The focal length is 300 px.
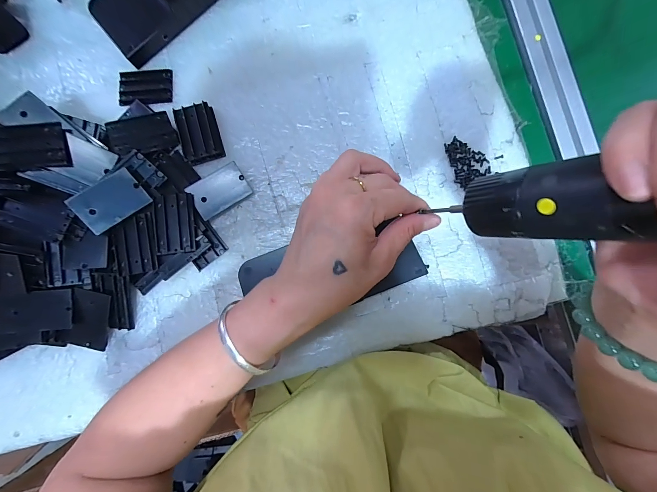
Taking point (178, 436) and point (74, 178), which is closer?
point (178, 436)

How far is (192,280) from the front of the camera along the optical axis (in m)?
0.291

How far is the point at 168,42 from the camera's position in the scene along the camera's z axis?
1.015 feet

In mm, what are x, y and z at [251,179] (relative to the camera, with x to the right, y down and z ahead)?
(-77, -66, 297)

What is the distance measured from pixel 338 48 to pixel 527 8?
0.213 m

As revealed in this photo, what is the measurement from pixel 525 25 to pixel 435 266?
0.284 m

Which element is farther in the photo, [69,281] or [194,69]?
[194,69]

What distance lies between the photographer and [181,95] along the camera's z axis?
0.305 meters

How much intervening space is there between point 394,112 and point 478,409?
0.279m

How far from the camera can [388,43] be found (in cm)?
31.2

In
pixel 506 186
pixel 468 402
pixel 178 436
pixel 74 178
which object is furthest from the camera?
pixel 74 178

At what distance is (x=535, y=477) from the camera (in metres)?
0.137

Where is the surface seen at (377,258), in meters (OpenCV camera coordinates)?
(0.032, 0.008, 0.189)

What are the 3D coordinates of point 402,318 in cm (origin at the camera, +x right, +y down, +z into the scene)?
(7.3, 7.1, 29.0)

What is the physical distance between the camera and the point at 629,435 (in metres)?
0.207

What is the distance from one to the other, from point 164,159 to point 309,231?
20.5 cm

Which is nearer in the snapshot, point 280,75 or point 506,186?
point 506,186

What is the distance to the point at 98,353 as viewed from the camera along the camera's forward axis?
285mm

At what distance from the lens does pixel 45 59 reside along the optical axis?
12.25 inches

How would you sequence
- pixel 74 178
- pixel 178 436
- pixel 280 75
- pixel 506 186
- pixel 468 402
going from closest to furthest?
1. pixel 506 186
2. pixel 178 436
3. pixel 468 402
4. pixel 74 178
5. pixel 280 75

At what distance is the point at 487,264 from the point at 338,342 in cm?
16.5

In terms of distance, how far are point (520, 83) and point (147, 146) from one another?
389 mm

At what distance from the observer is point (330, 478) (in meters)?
0.158
